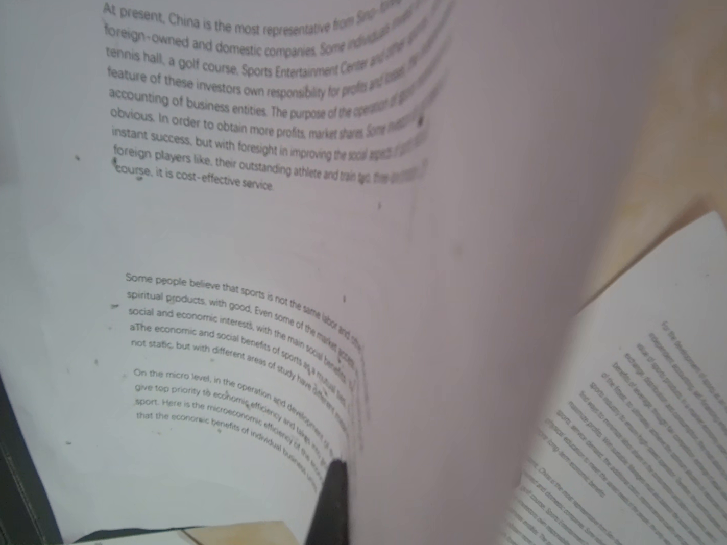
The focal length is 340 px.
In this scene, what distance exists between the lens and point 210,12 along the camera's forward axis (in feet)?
0.36

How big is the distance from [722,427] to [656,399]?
0.139ft

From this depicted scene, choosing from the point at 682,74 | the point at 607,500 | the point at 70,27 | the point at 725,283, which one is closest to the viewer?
the point at 70,27

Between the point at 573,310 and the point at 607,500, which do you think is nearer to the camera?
the point at 573,310

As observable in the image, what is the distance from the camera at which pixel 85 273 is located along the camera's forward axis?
12.5 centimetres

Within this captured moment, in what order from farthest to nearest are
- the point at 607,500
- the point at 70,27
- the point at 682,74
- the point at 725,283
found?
the point at 607,500 > the point at 725,283 > the point at 682,74 > the point at 70,27

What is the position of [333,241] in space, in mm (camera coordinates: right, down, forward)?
(-12, -11, 133)

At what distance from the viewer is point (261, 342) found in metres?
0.14

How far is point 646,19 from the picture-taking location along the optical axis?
0.13 meters

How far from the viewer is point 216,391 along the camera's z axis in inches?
5.65

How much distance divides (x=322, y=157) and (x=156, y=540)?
0.632 feet

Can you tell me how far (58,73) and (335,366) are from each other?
137mm

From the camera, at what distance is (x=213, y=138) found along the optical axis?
118mm

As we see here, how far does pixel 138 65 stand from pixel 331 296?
0.324ft

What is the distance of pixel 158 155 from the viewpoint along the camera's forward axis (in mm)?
117

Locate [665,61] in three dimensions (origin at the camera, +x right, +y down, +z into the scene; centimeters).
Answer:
(10.6, -7.0, 13.0)

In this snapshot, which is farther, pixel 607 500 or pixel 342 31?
pixel 607 500

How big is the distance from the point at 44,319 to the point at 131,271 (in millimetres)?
41

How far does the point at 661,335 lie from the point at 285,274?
0.551 ft

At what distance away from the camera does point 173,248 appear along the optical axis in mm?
125

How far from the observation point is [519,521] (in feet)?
0.60

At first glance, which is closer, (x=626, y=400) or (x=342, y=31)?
(x=342, y=31)

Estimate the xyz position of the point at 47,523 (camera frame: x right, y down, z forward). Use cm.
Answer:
(-15.3, 11.3, 15.3)
